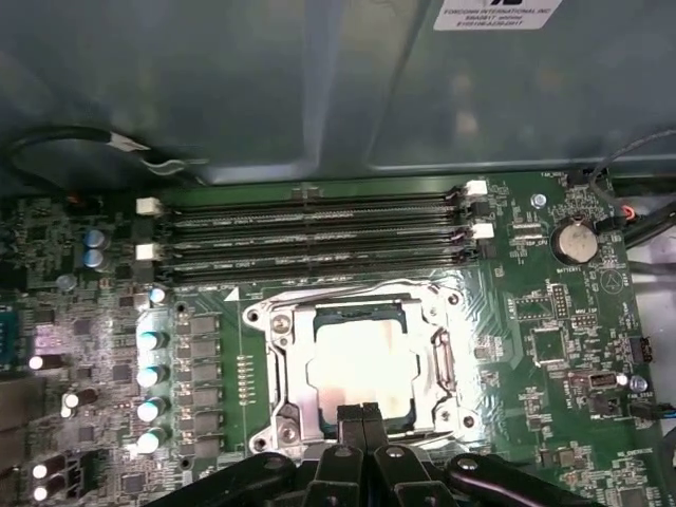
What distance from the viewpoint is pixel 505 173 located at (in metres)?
0.21

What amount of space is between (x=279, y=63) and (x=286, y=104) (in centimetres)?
2.1

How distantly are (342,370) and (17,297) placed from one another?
14.6 centimetres

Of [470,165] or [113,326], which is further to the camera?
[470,165]

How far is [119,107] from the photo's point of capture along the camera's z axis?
0.447ft

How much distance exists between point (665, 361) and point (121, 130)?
28.0 cm

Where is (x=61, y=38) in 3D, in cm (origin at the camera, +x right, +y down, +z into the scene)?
(-6.9, -5.5, 10.5)

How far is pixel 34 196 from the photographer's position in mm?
191

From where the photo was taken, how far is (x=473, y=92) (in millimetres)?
141

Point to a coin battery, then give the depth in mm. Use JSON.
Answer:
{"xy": [576, 241], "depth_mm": 205}

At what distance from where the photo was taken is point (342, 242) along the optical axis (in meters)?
0.20

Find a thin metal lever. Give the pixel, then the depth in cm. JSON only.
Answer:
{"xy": [349, 293], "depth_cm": 19.4}

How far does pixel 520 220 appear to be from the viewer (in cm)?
21.1

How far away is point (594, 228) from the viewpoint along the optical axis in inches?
8.44

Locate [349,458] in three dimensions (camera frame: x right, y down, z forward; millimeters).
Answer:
(3, 50, 105)

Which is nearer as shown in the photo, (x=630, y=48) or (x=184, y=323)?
(x=630, y=48)

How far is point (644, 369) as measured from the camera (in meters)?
0.20

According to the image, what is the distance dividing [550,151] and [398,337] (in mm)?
114

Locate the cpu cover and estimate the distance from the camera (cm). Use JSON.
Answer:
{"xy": [290, 364], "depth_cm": 18.3}

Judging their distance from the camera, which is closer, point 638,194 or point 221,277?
point 221,277
